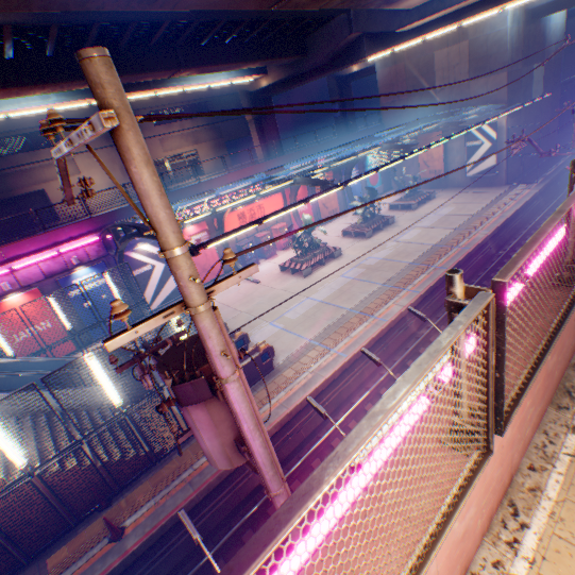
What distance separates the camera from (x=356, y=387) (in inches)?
573

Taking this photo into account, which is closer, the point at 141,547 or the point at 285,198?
the point at 141,547

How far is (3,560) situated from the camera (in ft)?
32.5

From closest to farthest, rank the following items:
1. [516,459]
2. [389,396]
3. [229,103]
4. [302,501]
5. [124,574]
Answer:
[302,501]
[389,396]
[516,459]
[124,574]
[229,103]

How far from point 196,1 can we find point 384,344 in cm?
1543

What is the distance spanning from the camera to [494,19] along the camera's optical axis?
2544 cm

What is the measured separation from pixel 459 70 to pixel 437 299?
2298 cm

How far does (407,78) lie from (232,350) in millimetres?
37452

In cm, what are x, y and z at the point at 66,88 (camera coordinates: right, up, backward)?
(-1211, 1095, -1949)

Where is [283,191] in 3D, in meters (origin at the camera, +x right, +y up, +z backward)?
(-0.26, 8.20, -29.31)

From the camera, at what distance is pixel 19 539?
9826 millimetres

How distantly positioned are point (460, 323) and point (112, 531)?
40.6 ft

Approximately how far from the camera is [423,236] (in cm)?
2423

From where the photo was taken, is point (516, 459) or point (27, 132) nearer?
point (516, 459)

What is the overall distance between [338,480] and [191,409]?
29.5 feet

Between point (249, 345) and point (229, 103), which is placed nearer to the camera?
point (249, 345)

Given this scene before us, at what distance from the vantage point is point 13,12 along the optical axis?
10098 millimetres

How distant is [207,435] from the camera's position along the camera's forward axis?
4191mm

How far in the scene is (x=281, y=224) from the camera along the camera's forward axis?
95.5 feet

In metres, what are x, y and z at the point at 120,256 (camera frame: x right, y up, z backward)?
(-9.26, 1.71, -19.59)

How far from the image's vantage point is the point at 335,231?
100 ft

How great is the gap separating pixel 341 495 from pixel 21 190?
43311 mm

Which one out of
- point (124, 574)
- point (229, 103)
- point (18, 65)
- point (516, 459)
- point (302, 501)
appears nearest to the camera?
point (302, 501)
